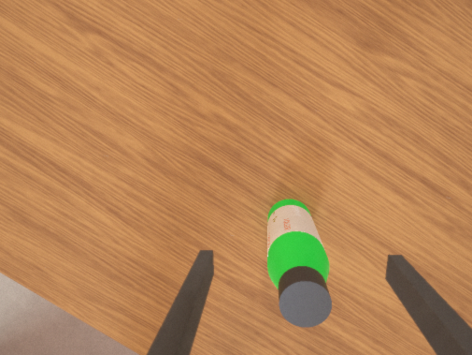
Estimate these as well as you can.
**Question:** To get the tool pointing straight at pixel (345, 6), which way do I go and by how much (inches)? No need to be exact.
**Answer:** right 2 inches, then up 6 inches

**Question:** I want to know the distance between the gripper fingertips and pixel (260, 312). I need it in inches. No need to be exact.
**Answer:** 8 inches

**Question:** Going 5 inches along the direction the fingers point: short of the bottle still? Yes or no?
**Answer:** no

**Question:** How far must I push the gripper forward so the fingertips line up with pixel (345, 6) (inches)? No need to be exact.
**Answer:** 6 inches

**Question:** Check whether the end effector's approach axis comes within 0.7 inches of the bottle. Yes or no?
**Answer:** no

